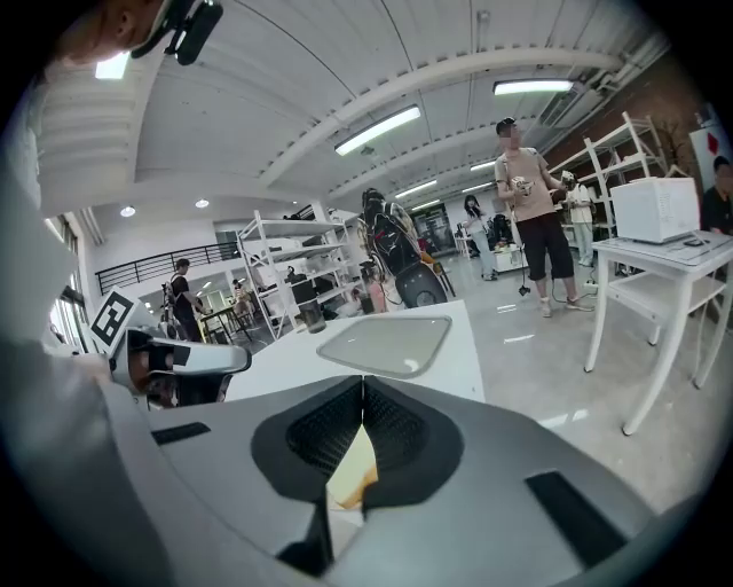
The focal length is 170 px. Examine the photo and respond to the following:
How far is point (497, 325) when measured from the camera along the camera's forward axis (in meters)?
1.521

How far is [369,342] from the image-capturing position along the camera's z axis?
1.594 ft

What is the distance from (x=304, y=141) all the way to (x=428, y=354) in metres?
2.820

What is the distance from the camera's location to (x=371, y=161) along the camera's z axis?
122.36 inches

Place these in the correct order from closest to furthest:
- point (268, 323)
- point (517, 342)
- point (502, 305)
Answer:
point (517, 342) → point (502, 305) → point (268, 323)

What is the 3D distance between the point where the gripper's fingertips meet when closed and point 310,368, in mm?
399

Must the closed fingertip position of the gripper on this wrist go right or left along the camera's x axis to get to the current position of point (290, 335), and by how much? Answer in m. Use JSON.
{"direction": "left", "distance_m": 0.364}

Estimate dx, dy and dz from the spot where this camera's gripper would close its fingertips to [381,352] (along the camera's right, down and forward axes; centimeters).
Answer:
(4.8, 9.8, 30.5)

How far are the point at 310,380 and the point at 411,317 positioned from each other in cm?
36.0

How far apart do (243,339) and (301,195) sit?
3.322m

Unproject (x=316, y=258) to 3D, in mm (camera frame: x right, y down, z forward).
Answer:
(-854, -575, 2945)

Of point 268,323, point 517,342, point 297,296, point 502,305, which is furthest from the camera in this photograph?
point 268,323

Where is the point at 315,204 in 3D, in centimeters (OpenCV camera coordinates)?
(-116.4, -202.3, 371.7)

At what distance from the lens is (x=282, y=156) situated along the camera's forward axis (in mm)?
2063

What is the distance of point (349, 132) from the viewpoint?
207.5cm

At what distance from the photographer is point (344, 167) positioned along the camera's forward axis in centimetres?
310.6

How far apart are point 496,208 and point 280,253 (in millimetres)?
6360

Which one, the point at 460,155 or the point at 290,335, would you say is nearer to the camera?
the point at 290,335

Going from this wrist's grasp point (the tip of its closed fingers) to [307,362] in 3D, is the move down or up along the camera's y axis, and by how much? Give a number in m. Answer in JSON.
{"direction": "down", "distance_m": 0.159}

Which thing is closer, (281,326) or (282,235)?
(281,326)

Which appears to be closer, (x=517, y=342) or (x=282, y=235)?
(x=517, y=342)

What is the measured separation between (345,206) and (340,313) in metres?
3.304

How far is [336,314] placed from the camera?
2945 mm

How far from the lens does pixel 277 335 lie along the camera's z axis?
2.286 meters

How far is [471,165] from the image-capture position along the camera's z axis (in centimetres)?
388.4

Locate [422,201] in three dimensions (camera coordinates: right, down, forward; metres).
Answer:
(1.812, -2.888, 5.045)

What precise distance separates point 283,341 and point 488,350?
1543 millimetres
